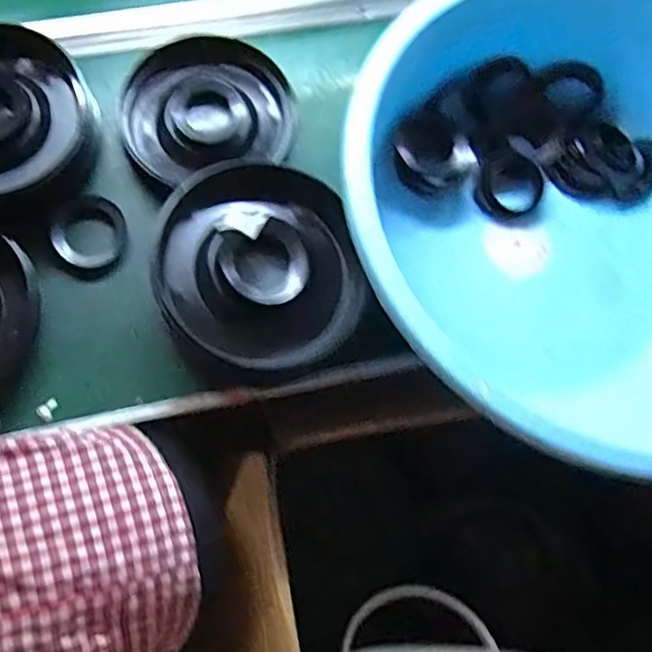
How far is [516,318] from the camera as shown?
0.585 meters

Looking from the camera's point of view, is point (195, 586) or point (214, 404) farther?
point (214, 404)

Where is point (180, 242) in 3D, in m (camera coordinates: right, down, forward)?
(-0.111, -0.063, 0.461)

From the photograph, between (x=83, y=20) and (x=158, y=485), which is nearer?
(x=158, y=485)

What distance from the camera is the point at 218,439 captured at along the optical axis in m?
0.634

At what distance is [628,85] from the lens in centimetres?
56.6

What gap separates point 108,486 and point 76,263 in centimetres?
17.7

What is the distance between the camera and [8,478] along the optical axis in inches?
15.83

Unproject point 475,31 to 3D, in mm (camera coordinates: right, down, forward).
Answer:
(122, -244, 516)

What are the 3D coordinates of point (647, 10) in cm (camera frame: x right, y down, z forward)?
(25.1, -25.2, 51.5)

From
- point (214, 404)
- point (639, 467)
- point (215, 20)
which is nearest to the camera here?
point (639, 467)

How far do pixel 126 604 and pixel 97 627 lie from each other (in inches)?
0.83

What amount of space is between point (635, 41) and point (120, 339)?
48.8 cm

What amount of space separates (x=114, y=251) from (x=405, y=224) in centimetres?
25.3

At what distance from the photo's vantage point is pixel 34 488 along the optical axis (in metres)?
0.404

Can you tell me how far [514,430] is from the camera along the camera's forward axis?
16.28 inches

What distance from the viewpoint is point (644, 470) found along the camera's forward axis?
1.365ft

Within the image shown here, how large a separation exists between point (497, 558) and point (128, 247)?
0.460m

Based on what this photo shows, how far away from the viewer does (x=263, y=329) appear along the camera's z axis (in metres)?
0.464

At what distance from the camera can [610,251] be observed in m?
0.599

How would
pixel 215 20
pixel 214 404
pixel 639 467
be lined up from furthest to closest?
pixel 215 20 → pixel 214 404 → pixel 639 467

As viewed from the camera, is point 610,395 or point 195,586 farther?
point 610,395

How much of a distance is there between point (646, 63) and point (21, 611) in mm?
617
